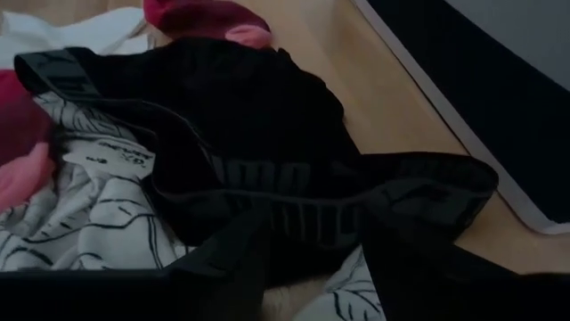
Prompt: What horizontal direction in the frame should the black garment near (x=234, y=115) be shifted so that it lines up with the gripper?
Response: right

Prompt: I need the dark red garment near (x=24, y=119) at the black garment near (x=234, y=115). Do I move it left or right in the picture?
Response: right

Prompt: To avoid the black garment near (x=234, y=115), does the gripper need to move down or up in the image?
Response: down

